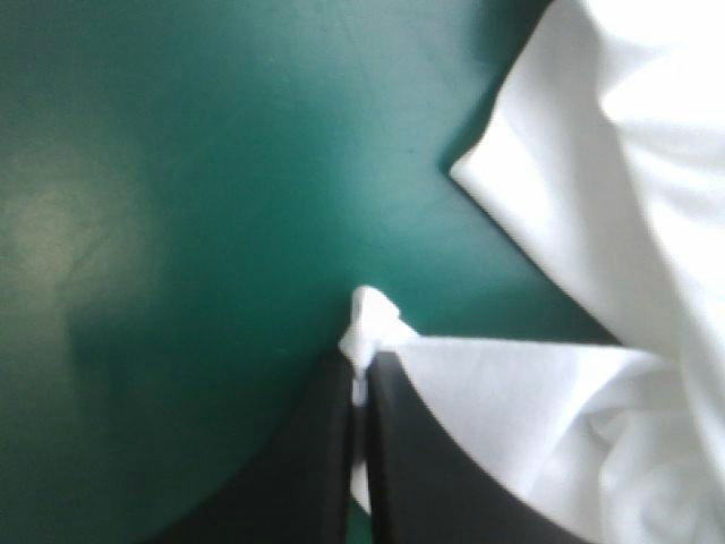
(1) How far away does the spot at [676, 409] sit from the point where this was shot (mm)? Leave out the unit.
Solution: 126
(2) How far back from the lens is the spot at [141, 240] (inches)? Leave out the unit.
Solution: 4.5
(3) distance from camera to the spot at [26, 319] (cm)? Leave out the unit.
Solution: 11.4
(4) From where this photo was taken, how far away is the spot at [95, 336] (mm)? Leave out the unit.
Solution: 117
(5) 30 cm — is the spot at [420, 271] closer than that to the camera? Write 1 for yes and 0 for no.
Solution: 1
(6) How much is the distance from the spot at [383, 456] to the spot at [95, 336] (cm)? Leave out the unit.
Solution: 6.9
